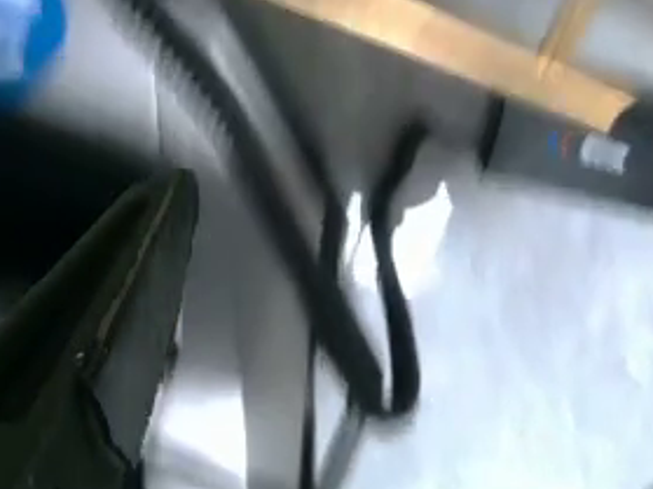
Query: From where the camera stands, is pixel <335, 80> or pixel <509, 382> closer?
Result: Pixel <335, 80> is the nearer one.
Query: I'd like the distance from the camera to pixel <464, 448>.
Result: I'd estimate 882 mm.
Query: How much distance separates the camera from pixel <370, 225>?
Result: The depth is 762 mm.
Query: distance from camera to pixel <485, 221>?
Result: I'd estimate 754 mm.
